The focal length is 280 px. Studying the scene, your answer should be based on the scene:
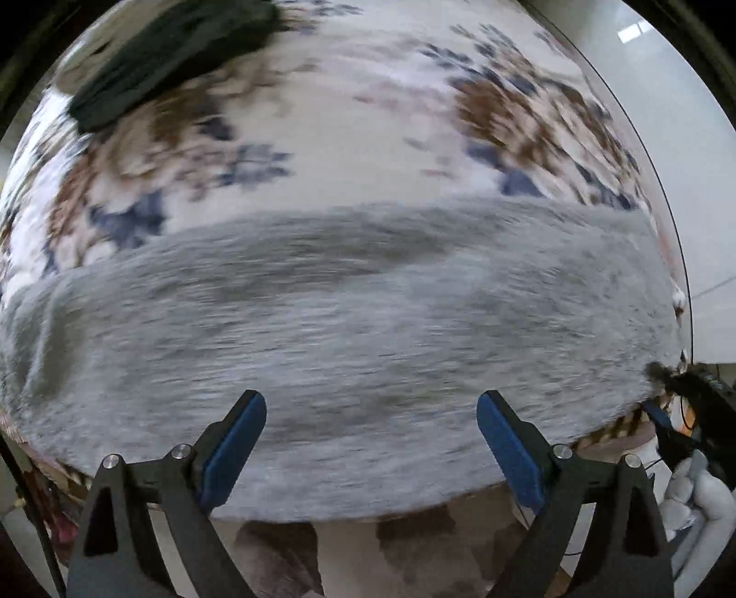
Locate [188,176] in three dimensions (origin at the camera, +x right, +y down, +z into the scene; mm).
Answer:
(-187, -140, 221)

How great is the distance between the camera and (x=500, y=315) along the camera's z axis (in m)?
0.217

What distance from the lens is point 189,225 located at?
218mm

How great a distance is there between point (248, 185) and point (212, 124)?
11.2 cm

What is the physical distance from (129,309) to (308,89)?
296mm

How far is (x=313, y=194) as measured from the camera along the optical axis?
0.225 meters

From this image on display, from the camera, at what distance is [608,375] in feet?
0.721

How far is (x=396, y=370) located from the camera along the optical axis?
20.9 cm

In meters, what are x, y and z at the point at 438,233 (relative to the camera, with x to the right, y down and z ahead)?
(0.057, -0.065, 0.222)

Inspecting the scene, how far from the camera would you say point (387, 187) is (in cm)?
22.7

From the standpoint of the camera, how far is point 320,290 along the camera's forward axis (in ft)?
0.700

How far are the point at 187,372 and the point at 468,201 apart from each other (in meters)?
0.285

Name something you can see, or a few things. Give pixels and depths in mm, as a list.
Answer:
- floral bedspread [331, 137]: 229 mm

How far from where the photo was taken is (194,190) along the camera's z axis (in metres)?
0.221

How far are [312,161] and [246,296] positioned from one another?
0.135m
